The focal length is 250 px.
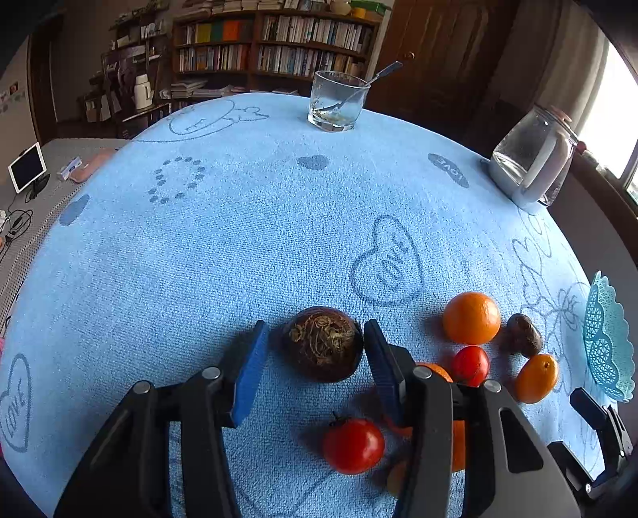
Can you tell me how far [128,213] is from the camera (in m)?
0.146

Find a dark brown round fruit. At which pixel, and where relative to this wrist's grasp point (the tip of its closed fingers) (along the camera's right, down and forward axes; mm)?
[323,345], offset (4, 3, -23)

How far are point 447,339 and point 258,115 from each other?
33.7cm

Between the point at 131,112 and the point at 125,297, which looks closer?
the point at 125,297

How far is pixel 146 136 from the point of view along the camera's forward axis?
0.211 meters

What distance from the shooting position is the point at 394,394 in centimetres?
7.1

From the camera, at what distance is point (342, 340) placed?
4.33 inches

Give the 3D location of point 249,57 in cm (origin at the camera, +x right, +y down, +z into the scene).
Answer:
(-50.3, -153.1, 130.1)

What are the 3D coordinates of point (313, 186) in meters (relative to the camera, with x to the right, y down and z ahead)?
(-0.002, -0.066, 0.205)

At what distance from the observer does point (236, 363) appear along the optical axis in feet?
0.269

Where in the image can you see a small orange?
(536, 379)

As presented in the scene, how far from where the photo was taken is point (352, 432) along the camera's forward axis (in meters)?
0.086

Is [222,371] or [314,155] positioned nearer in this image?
[222,371]

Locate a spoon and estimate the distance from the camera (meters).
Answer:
(386, 71), 0.218 meters

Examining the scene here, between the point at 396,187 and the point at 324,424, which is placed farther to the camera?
the point at 396,187

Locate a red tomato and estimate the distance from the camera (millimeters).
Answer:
(353, 445), 81 millimeters

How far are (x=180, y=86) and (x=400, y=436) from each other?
2.431 meters

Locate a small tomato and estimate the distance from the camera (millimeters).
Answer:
(471, 365), 117 millimeters

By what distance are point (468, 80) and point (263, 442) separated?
6.910ft

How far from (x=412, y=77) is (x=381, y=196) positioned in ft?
5.952

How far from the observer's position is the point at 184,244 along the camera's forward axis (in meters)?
0.146

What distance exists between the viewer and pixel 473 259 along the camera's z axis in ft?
0.646

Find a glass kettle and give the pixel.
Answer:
(530,159)
